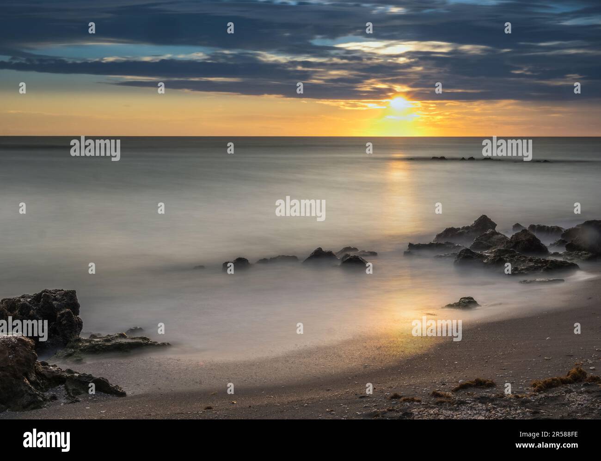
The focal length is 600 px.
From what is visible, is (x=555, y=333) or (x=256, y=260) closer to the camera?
(x=555, y=333)

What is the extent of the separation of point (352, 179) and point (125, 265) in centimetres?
4206

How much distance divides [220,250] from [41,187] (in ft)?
94.6

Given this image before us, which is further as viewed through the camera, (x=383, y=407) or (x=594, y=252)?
(x=594, y=252)

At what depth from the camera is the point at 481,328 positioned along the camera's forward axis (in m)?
12.1

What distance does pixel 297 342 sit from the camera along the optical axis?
477 inches

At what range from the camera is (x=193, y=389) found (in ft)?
31.3

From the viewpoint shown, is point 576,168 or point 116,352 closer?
point 116,352

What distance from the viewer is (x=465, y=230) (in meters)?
22.9

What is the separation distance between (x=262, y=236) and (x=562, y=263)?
13.1 metres

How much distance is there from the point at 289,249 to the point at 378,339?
11476mm

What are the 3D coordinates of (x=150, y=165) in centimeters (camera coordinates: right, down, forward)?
(-1967, -852, 7850)

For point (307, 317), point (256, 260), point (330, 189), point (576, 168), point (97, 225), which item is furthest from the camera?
point (576, 168)

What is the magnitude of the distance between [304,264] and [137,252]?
7.19 metres

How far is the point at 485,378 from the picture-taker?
8836 millimetres

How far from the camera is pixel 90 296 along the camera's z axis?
54.3ft

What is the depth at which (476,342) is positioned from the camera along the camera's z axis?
36.9 ft

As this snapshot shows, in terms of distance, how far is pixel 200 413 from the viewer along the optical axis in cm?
802

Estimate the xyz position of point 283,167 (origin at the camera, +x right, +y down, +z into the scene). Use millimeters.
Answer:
(-2232, -8318, 79438)

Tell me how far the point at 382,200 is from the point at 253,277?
24112 millimetres

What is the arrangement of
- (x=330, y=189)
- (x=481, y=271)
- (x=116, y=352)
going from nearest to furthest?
1. (x=116, y=352)
2. (x=481, y=271)
3. (x=330, y=189)

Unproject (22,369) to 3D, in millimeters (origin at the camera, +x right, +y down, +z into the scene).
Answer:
(-3901, 1949, 8438)

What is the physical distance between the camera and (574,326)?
11.6 metres
